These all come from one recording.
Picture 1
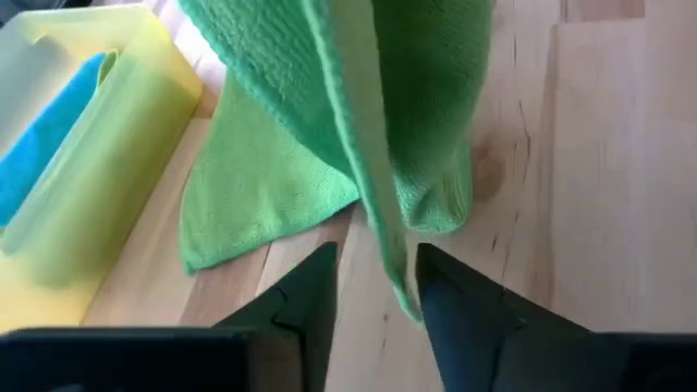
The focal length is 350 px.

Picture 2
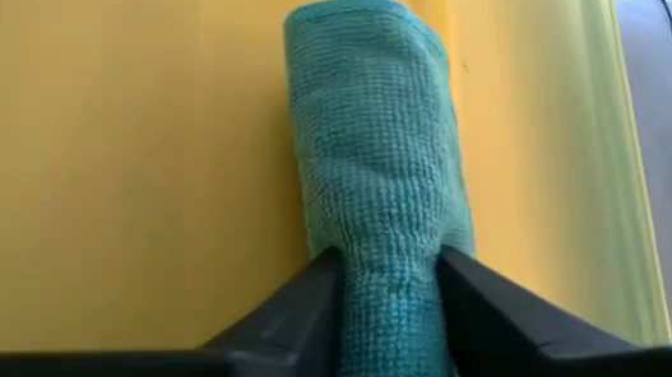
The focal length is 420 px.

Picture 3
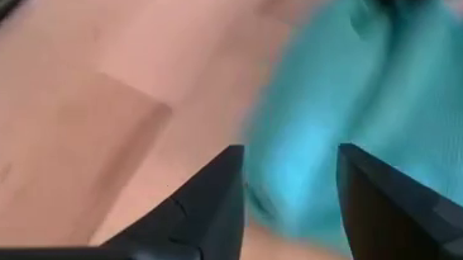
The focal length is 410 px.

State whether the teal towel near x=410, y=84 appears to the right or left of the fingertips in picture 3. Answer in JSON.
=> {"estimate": "right"}
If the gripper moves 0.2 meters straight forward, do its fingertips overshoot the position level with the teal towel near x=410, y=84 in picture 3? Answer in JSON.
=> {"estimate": true}
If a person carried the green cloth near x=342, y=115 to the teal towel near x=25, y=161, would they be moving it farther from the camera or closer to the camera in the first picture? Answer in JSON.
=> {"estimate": "farther"}
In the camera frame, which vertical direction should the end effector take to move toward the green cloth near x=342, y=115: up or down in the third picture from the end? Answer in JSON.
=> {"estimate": "up"}
